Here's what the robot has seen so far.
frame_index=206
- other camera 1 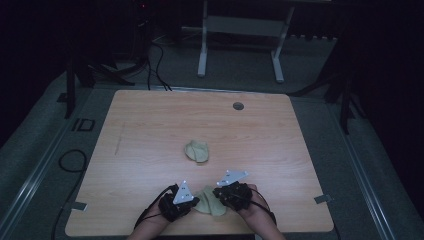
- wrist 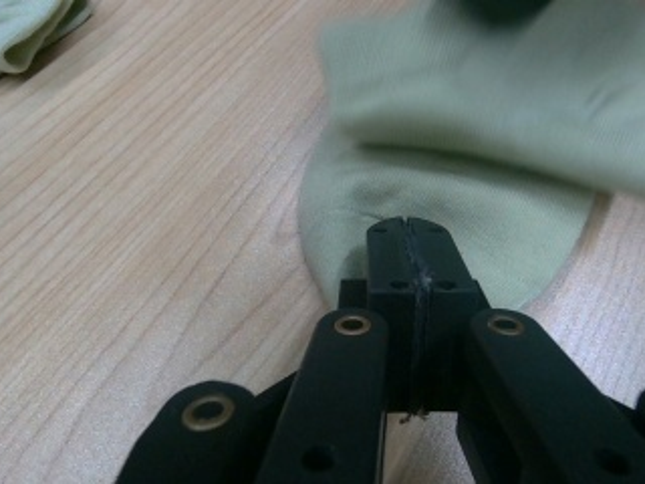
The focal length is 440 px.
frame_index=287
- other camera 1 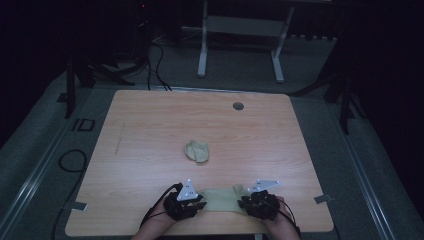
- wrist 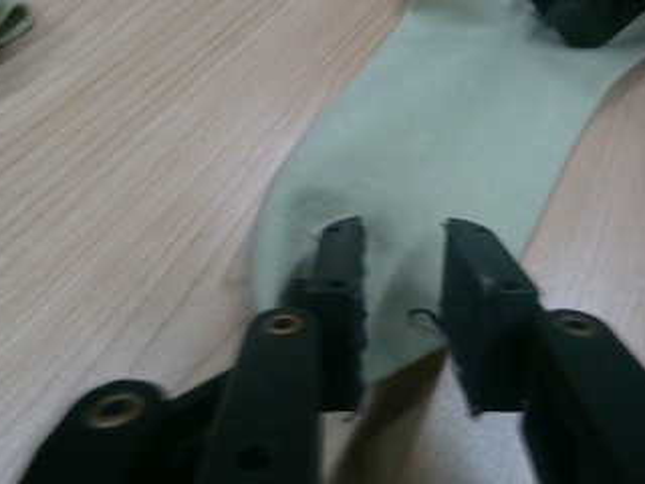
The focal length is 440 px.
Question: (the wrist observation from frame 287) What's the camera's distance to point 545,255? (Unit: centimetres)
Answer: I'd say 11.8 cm.

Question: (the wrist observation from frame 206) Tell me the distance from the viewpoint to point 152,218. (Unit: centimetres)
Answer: It's about 12.7 cm away.

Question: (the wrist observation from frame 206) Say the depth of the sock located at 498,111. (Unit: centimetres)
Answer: Depth: 11.0 cm.

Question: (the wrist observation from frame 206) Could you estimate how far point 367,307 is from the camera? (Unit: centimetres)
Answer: The depth is 7.7 cm.

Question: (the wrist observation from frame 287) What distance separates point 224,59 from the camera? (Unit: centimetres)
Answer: About 15.4 cm from the camera.

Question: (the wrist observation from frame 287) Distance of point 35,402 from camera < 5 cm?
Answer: No

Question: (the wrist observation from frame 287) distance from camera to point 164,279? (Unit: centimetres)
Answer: It's about 11.5 cm away.

